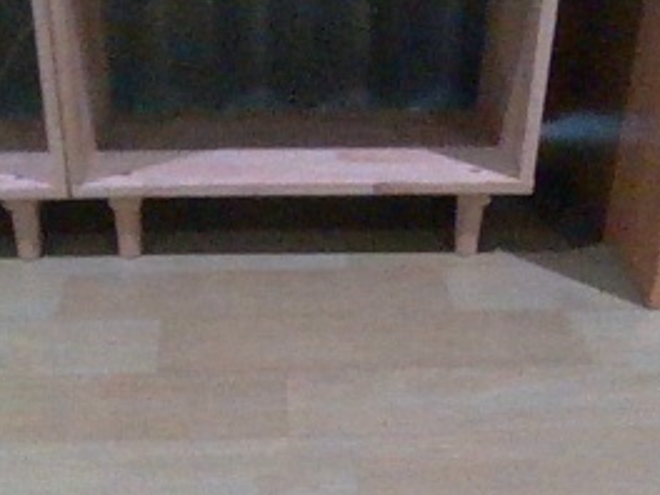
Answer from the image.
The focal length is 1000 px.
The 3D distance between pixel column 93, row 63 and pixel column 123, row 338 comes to 16.4 inches.
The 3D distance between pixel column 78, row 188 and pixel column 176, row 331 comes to 10.6 inches.
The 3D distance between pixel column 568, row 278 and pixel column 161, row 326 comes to 21.4 inches.
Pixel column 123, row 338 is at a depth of 45.5 inches.
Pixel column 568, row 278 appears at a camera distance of 53.0 inches.
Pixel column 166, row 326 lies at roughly 46.7 inches from the camera.
